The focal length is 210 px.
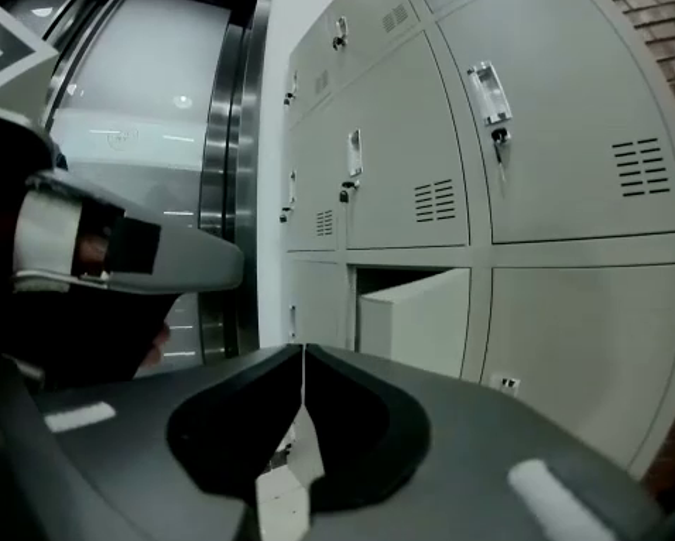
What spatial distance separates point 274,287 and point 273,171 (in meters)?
0.420

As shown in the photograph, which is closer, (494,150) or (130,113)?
(494,150)

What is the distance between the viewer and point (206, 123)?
68.7 centimetres

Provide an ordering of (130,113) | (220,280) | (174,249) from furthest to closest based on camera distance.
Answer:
(130,113)
(220,280)
(174,249)

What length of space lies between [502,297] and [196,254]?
326 mm

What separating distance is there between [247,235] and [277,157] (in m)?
0.319

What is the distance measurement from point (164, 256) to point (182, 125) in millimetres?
1003

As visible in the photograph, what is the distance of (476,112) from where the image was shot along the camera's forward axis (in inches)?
9.29

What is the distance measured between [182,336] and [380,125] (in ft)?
3.140

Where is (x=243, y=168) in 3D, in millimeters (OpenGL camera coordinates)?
(-310, 337, -614)

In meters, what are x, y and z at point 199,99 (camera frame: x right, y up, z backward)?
(-0.602, 0.757, -0.648)

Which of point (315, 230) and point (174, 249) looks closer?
point (174, 249)

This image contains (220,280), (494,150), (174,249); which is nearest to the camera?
(174,249)

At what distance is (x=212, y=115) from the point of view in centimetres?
68.4

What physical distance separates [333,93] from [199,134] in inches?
24.58

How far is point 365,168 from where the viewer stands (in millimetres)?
417

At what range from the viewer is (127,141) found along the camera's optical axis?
0.497 m

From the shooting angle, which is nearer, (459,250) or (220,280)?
(220,280)

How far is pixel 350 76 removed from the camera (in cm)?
41.0

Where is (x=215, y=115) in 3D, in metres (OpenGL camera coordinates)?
(-0.526, 0.678, -0.692)

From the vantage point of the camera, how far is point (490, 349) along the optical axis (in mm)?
261

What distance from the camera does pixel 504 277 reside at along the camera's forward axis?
246 mm

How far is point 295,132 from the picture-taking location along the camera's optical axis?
62.7 cm
